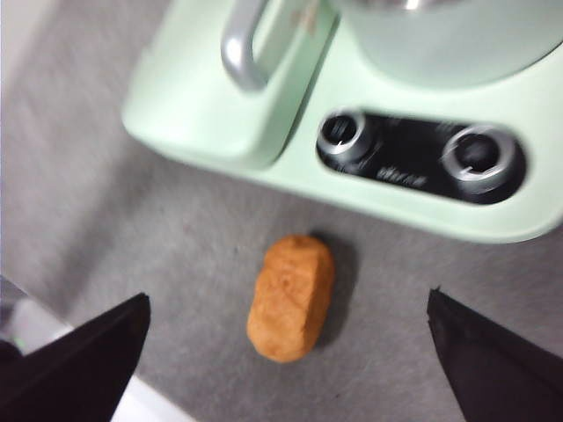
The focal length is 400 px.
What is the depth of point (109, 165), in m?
0.498
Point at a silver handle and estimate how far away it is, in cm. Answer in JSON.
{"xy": [237, 56], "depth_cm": 27.0}
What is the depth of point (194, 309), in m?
0.371
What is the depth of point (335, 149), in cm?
26.4
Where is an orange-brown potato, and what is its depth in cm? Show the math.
Position in the image: (296, 277)
Opposite edges: (275, 361), (306, 235)
Span in the image = sqrt((306 - 275)**2 + (361 - 235)**2) = 130 px
Real span ~ 9.3 cm
Depth = focal length * real span / span in the image = 400 * 9.3 / 130 = 28.6 cm
